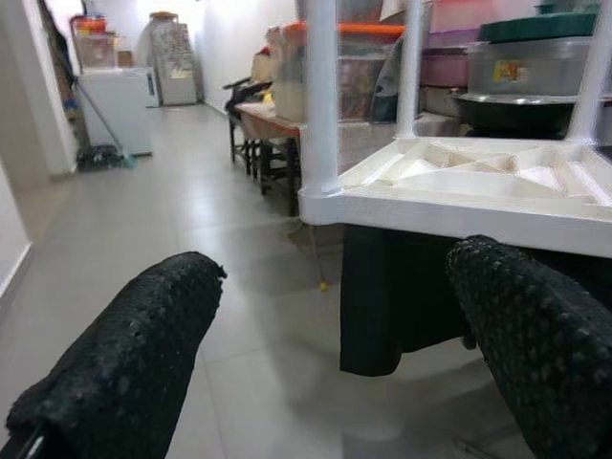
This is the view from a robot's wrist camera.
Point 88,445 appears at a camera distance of 5 cm.
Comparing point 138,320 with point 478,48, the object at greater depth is point 478,48.
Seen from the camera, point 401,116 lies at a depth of 87 cm.
